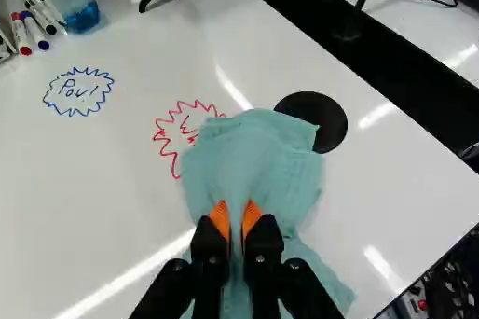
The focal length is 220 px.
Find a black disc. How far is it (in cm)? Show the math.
Position in the image: (322, 116)
Edge pixels: (293, 93), (341, 142)
Size in the image = sqrt((341 - 293)^2 + (142 - 93)^2) = 69 px
Physical size: about 8.7 cm
Distance = focal length * physical size / size in the image = 220 * 8.7 / 69 = 27.7 cm
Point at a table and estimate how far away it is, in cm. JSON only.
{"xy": [29, 256], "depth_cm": 24.2}
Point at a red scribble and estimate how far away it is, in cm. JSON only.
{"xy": [171, 153], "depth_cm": 27.3}
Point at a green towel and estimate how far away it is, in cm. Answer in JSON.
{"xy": [252, 157], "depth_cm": 21.5}
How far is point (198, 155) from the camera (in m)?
0.235
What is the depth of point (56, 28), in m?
0.386
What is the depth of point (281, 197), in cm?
20.7
